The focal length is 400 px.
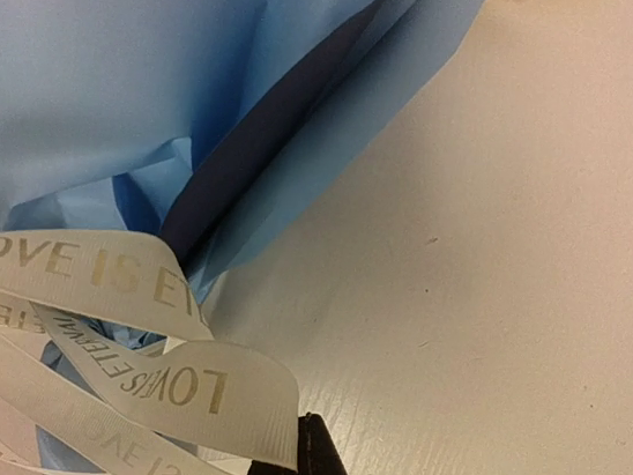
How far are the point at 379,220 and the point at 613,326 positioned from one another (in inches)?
5.80

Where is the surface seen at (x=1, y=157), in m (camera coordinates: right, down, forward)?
(-0.104, -0.026, 0.101)

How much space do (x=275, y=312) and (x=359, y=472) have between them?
0.096m

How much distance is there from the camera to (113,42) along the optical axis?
0.094 meters

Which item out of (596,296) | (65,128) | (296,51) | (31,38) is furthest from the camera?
(596,296)

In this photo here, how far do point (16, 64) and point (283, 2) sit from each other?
0.091m

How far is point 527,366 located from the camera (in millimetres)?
179

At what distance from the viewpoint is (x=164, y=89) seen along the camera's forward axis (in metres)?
0.110

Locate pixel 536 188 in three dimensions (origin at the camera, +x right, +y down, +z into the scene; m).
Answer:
(0.116, -0.025, 0.187)

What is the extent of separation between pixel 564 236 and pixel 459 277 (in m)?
0.064

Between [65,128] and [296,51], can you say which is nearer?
[65,128]

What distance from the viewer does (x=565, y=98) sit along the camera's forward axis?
189mm

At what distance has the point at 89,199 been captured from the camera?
12.8 cm

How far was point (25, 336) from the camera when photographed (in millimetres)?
142

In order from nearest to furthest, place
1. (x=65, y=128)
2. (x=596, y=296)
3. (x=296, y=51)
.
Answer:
(x=65, y=128) → (x=296, y=51) → (x=596, y=296)

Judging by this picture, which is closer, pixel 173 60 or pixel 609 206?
pixel 173 60

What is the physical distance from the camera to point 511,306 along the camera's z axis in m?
0.183

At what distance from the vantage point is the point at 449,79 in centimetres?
19.7

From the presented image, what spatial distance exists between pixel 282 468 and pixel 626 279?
0.211 m

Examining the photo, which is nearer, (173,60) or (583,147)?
(173,60)

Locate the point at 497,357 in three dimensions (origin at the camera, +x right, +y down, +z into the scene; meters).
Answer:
(0.091, 0.060, 0.181)

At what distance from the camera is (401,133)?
196 millimetres

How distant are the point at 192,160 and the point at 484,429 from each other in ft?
0.611
